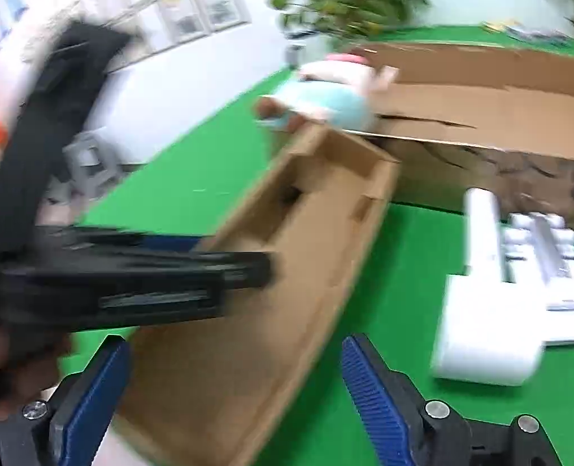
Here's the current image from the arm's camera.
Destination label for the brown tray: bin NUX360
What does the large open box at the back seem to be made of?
It seems to be made of cardboard.
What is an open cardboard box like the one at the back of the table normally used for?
It is normally used for storing or carrying things.
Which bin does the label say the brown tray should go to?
Bin NUX360
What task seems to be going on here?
Handling a brown tray or box
What distance separates the spot near (494,294) from the camera in centimetres?
Approx. 16.6 centimetres
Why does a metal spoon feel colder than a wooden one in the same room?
Metal conducts heat away from your hand faster than wood does.
Of the two, the spot at pixel (398,146) and the spot at pixel (191,149), which one is farther back?
The spot at pixel (191,149)
